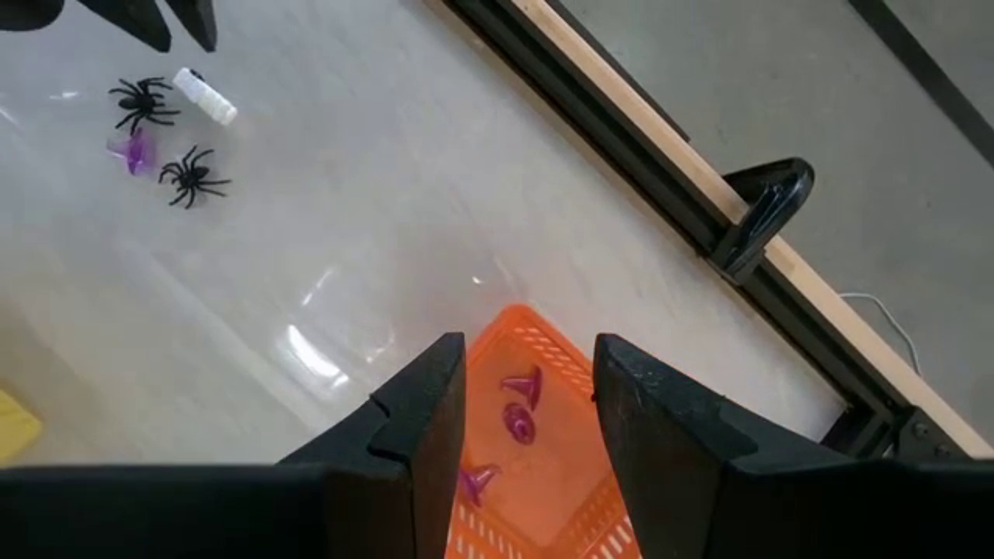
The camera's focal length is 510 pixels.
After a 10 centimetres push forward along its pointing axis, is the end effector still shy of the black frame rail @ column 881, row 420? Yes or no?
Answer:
yes
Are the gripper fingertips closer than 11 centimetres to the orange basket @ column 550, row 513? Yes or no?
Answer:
no
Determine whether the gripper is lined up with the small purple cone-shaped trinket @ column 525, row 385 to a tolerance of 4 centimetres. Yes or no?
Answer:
no
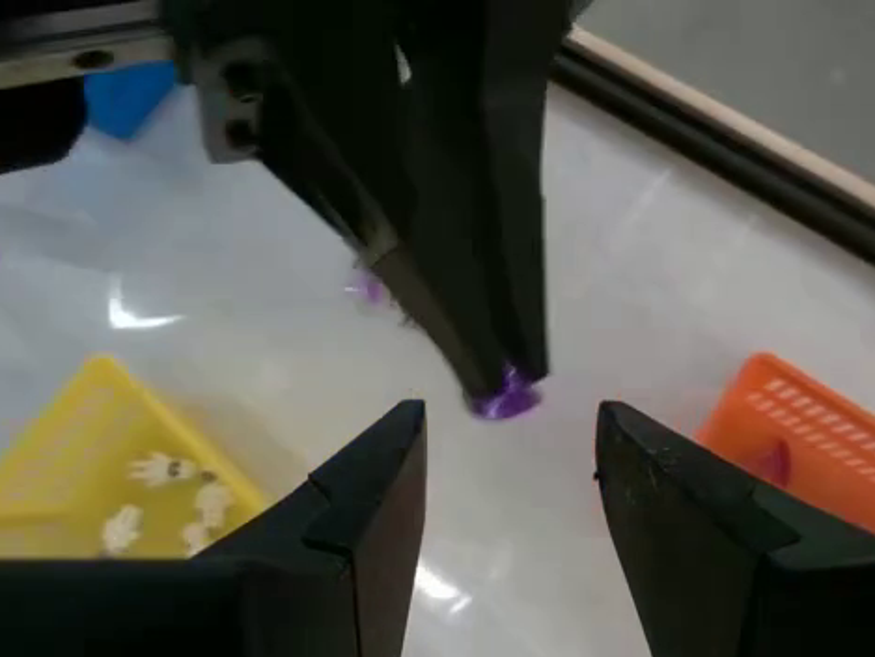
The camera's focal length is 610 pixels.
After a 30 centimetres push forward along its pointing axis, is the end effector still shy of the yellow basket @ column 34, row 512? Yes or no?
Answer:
no
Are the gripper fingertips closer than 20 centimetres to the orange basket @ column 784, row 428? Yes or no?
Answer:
no
